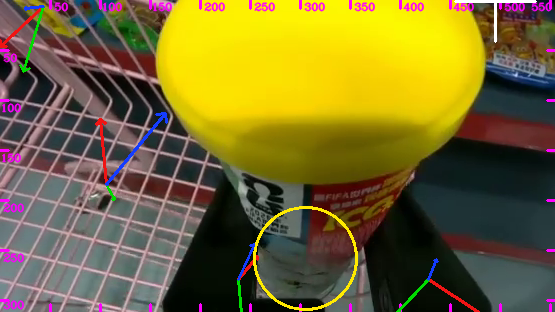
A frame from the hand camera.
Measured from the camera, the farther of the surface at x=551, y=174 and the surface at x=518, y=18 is the surface at x=551, y=174.
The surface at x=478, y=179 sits 835 millimeters from the camera.
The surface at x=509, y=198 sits 820 millimeters from the camera.
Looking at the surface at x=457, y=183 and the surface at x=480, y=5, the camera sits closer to the surface at x=480, y=5.
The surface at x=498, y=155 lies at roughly 863 millimeters from the camera.
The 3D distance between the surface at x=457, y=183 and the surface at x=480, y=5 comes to 470 millimeters.
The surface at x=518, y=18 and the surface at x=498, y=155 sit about 483 millimeters from each other.
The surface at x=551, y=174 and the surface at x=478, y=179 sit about 211 millimeters from each other.
